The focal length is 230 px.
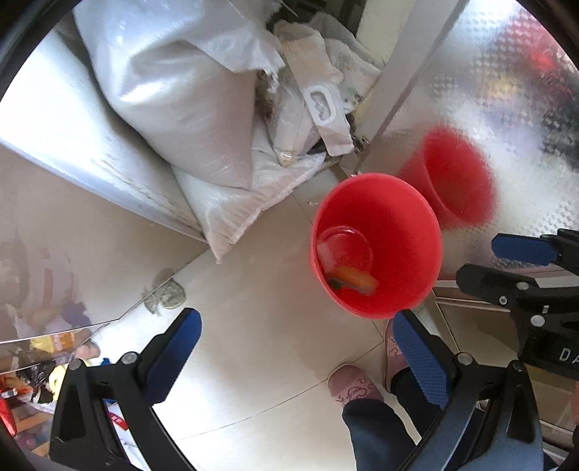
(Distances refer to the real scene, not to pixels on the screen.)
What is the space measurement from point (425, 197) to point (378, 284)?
0.195 metres

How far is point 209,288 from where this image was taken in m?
0.539

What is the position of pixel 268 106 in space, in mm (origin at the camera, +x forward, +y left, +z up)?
(362, 38, 230)

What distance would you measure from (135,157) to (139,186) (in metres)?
0.055

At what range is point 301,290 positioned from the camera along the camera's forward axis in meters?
0.542

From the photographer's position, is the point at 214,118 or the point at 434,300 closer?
the point at 214,118

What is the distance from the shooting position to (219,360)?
50.8cm

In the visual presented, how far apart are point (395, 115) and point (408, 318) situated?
1.025ft

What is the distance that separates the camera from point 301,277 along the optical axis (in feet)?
1.796

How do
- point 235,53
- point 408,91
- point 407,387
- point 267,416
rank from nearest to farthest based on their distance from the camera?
point 235,53 → point 408,91 → point 407,387 → point 267,416

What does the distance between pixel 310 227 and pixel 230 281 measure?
242mm

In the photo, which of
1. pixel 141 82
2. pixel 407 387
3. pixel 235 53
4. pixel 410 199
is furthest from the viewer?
pixel 407 387

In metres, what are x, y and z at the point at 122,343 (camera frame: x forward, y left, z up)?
(0.503, 0.519, -0.327)

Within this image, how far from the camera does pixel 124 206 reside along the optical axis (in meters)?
0.182

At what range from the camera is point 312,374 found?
1.664 ft

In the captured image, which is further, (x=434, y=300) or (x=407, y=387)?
(x=434, y=300)

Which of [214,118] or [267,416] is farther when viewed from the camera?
[267,416]

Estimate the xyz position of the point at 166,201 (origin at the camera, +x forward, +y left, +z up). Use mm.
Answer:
(283, 172, 48)

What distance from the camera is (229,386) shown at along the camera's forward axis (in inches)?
19.54

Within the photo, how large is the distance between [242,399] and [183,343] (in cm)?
57.2

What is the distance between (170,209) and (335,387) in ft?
1.749

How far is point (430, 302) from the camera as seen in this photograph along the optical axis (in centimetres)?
50.4

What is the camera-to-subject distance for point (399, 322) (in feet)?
0.308
